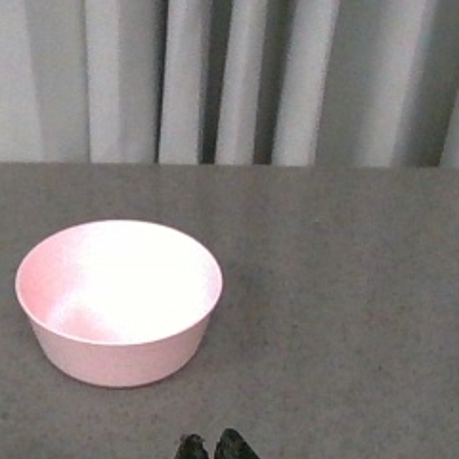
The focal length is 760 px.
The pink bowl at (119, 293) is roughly 11.5cm across.
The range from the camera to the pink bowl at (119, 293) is 50.5cm.
